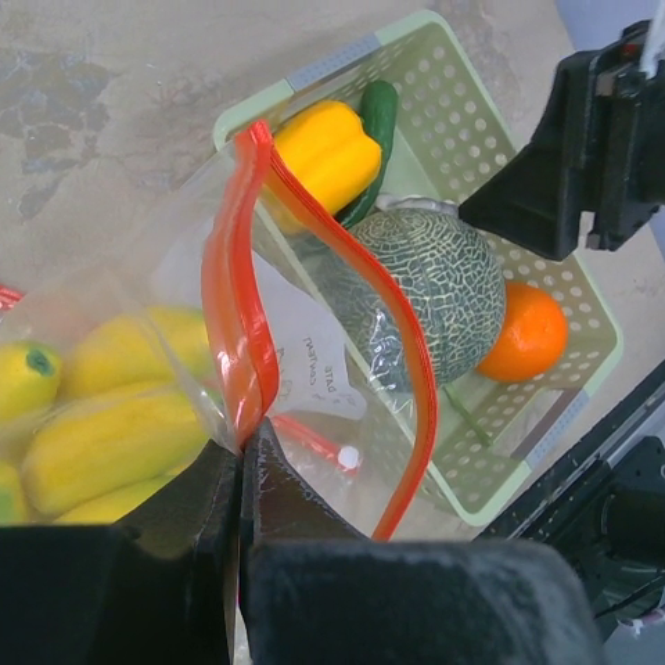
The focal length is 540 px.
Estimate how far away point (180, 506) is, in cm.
8.5
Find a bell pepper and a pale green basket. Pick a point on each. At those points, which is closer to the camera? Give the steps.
Bell pepper: at (326, 148), depth ≈ 34.0 cm
Pale green basket: at (498, 432), depth ≈ 39.8 cm
Comparison: 34.0 < 39.8
Closer: bell pepper
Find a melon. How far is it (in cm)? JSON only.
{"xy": [439, 259], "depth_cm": 30.0}
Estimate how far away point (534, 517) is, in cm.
47.3
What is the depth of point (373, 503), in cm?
39.0
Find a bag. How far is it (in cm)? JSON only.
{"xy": [6, 446], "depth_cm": 24.3}
